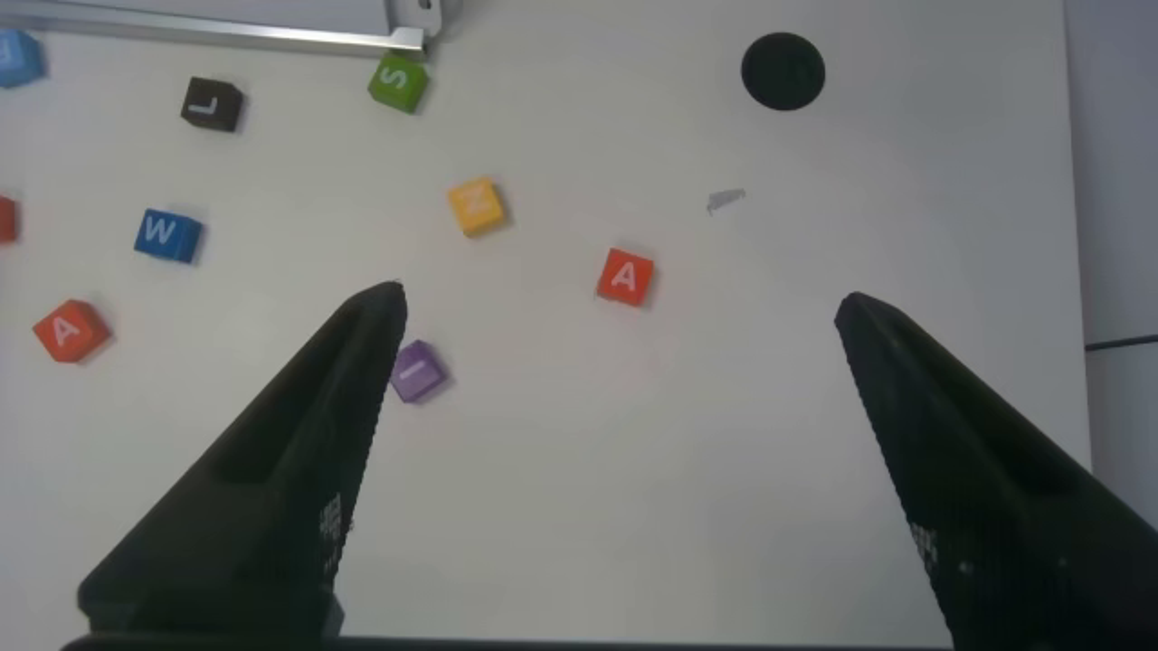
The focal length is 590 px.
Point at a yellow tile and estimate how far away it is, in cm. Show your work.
Location: (476, 205)
Edges: (467, 183), (486, 229)
Apparent span = sqrt((486 - 467)^2 + (229 - 183)^2) = 50 px
True span ≈ 3.3 cm
Distance from the camera = focal length * true span / apparent span = 590 * 3.3 / 50 = 38.9 cm
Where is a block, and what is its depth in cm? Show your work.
Location: (69, 331)
Edges: (55, 309), (88, 353)
Apparent span = sqrt((88 - 55)^2 + (353 - 309)^2) = 55 px
True span ≈ 3.4 cm
Distance from the camera = focal length * true span / apparent span = 590 * 3.4 / 55 = 36.5 cm
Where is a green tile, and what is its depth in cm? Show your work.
Location: (400, 78)
Edges: (376, 73), (422, 93)
Apparent span = sqrt((422 - 376)^2 + (93 - 73)^2) = 50 px
True span ≈ 3.2 cm
Distance from the camera = focal length * true span / apparent span = 590 * 3.2 / 50 = 37.8 cm
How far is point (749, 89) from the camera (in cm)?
40.6
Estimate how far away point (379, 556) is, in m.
0.37
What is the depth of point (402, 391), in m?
0.37
